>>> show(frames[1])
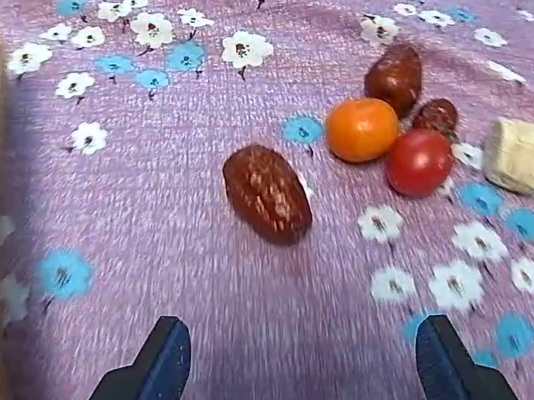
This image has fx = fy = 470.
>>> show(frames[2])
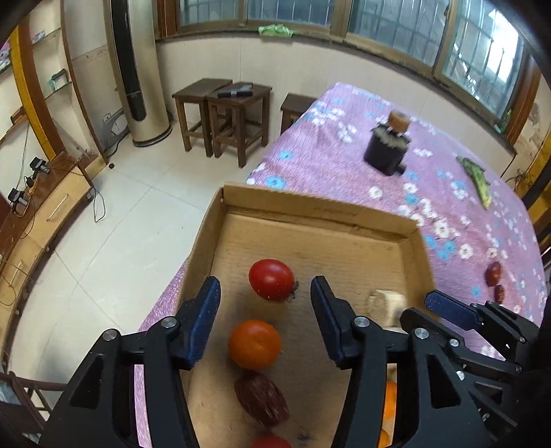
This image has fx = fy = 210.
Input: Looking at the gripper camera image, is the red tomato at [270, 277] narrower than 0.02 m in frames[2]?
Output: no
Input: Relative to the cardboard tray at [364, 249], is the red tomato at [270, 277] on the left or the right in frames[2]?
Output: left
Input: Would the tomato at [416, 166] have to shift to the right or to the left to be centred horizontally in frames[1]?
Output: left
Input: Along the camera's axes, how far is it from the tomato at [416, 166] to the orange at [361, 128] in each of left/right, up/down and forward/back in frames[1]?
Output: 0.024 m to the left, 0.017 m up, 0.003 m forward
